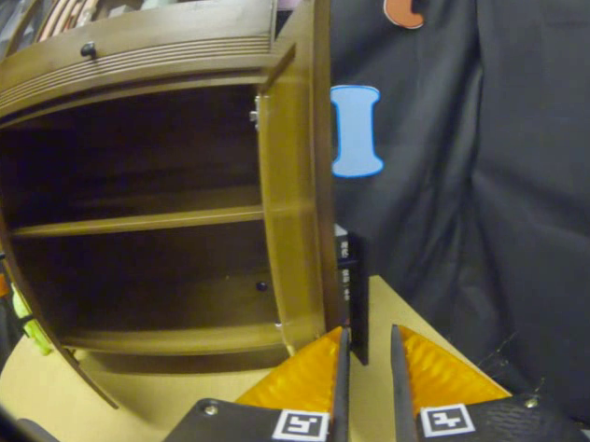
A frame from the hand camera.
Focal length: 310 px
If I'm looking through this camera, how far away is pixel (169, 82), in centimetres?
35.0 centimetres

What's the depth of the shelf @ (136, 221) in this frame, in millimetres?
428 millimetres

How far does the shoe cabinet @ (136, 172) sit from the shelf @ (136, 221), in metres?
0.293 metres

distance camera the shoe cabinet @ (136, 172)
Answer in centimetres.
65.1 centimetres

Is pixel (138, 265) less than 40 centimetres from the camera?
No

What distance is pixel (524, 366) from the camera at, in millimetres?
710 millimetres

